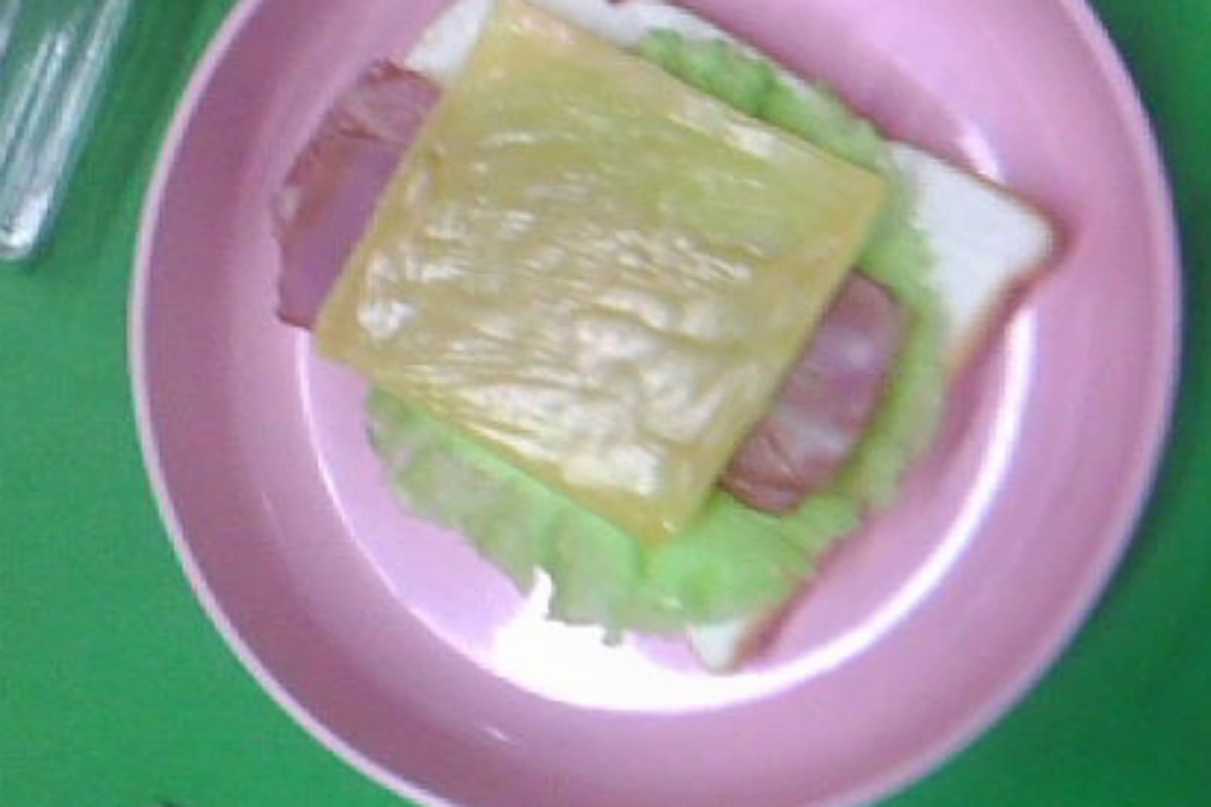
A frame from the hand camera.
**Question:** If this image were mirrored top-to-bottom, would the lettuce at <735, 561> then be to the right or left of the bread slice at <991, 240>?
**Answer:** left

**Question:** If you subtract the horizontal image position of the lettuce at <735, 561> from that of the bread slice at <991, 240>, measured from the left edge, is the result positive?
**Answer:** yes

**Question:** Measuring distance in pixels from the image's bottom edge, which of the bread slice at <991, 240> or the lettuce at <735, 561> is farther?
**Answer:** the bread slice

